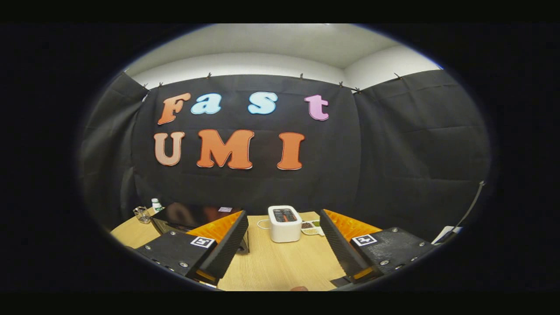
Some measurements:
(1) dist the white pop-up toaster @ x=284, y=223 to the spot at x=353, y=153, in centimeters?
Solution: 88.6cm
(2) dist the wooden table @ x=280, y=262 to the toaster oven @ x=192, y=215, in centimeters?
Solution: 43.6cm
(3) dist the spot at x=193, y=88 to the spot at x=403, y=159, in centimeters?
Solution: 177.8cm
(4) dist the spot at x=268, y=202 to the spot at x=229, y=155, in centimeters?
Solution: 45.7cm
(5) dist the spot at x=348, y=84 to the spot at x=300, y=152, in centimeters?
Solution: 175.3cm
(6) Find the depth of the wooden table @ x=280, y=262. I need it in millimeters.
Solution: 399mm
